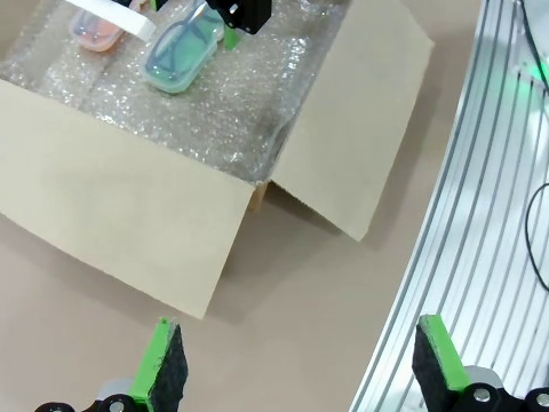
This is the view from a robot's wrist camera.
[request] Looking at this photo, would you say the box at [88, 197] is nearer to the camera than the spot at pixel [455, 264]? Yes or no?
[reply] Yes.
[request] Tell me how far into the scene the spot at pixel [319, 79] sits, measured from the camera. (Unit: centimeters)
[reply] 32.3 centimetres.
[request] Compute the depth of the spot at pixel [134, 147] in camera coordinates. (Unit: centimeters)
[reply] 31.1 centimetres.
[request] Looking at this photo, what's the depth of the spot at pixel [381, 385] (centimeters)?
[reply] 52.0 centimetres.
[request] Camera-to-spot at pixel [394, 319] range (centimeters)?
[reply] 53.9 centimetres.
